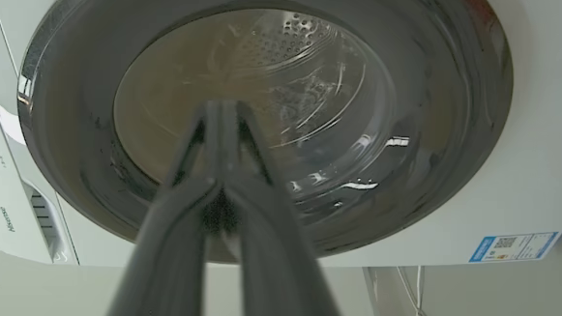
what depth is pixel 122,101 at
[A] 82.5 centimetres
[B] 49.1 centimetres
B

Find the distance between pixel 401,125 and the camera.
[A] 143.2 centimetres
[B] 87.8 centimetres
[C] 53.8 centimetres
C

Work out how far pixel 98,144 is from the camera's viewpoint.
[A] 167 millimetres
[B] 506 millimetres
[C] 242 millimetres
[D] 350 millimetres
B

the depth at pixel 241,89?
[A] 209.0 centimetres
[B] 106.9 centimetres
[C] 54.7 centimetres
C

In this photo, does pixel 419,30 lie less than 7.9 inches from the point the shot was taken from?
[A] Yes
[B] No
B

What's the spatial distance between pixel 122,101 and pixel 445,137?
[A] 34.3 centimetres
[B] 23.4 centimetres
A

